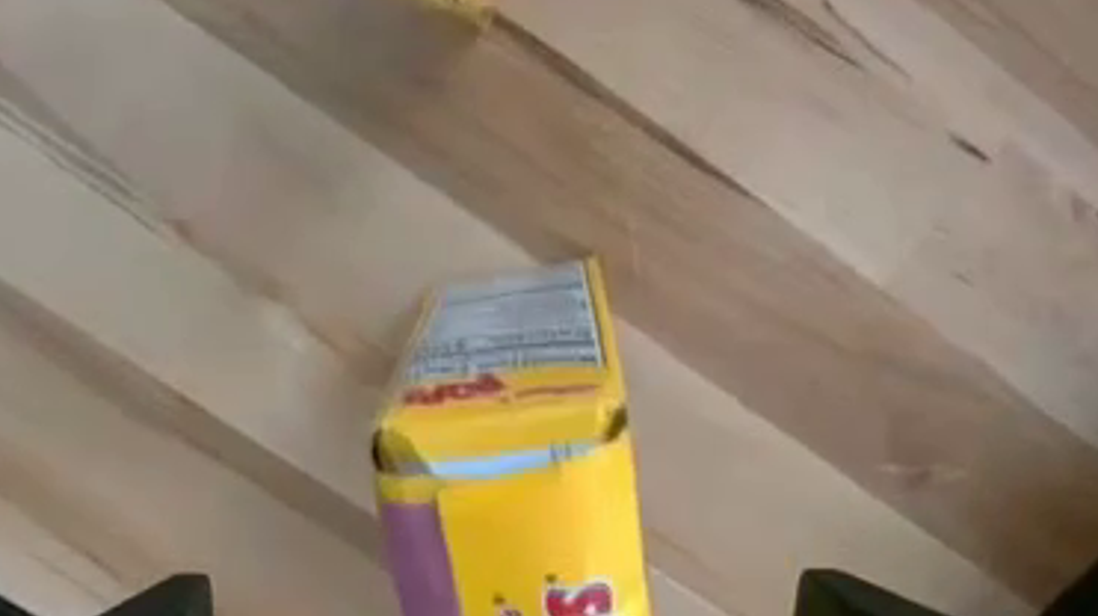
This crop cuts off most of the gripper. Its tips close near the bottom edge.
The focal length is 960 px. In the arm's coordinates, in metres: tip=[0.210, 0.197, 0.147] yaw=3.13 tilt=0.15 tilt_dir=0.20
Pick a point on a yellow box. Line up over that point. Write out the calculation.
Yellow box: at (501, 442)
Going straight down, the gripper lands at: (529, 486)
Error right in the image ≈ -0.005 m
Error up in the image ≈ 0.006 m
Image right, in the arm's axes = (cos(yaw), sin(yaw)) = (cos(3.13), sin(3.13)) = (-1.000, 0.012)
Image up, in the arm's axes = (-sin(yaw), cos(yaw)) = (-0.012, -1.000)
Move = error right × image right + error up × image up = -0.005 × (-1.000, 0.012) + 0.006 × (-0.012, -1.000) = (0.005, -0.006) m
Goal = tip + move = (0.210, 0.197) + (0.005, -0.006) = (0.215, 0.191) m
Length of the move = √(0.005² + (-0.006)²) = 0.008 m
Lined up before the move (within 0.02 m)? 0.008 < 0.02, so yes
